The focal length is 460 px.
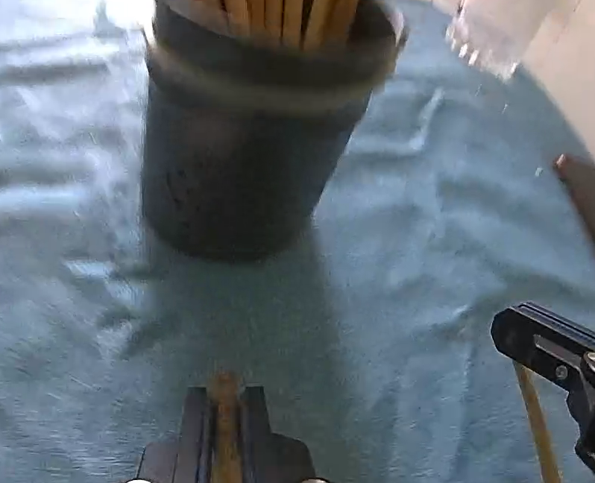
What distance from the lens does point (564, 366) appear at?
13.6 centimetres

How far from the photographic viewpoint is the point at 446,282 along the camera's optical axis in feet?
0.713

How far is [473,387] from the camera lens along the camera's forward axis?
0.188 m

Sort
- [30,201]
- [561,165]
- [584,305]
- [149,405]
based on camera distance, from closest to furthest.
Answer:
1. [149,405]
2. [30,201]
3. [584,305]
4. [561,165]

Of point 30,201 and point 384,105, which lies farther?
point 384,105

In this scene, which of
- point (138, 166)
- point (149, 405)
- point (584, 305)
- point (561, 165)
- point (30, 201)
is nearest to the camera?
point (149, 405)

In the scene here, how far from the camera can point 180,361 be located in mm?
156

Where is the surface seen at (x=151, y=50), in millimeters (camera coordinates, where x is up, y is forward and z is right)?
(59, 126, -42)

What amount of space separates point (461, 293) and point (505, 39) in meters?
0.297

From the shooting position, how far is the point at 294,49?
0.351 ft

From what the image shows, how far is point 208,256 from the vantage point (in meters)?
0.181

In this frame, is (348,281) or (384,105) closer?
(348,281)

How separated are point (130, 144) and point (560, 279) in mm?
257

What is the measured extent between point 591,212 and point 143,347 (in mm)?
323

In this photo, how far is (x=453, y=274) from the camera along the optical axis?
0.222 metres

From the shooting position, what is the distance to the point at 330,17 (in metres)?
0.154

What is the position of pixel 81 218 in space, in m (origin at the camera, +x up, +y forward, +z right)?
(0.011, 0.177, -0.090)

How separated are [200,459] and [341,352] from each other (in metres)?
0.099

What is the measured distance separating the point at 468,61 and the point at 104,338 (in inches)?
15.40

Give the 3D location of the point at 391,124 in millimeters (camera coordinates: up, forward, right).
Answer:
(74, 280, 61)

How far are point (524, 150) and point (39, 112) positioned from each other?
1.093 ft

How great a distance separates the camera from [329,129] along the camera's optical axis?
0.134 metres
